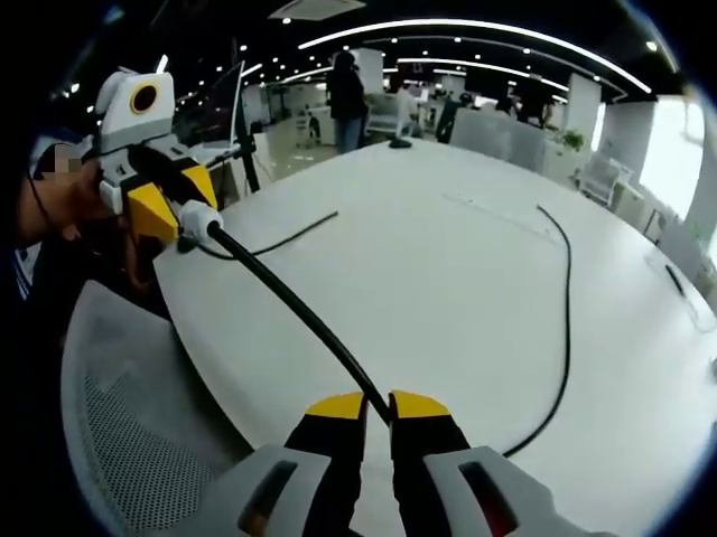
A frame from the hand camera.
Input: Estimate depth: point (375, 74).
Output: 375.2 centimetres
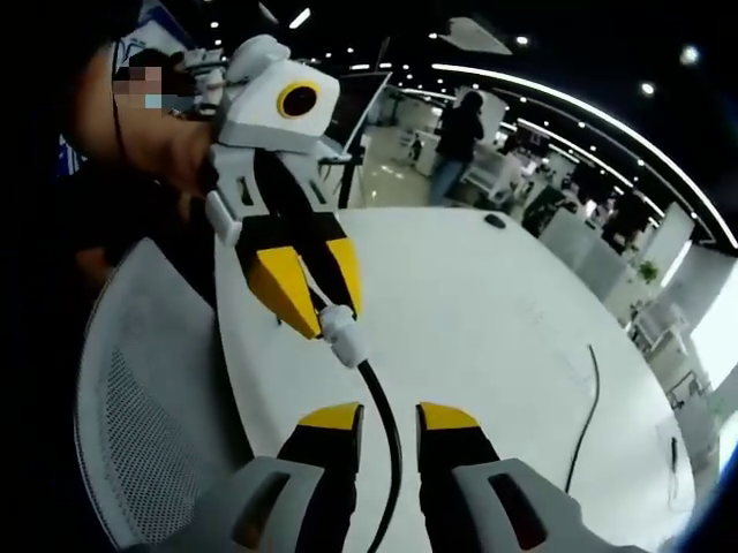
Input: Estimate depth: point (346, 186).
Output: 73.7 centimetres
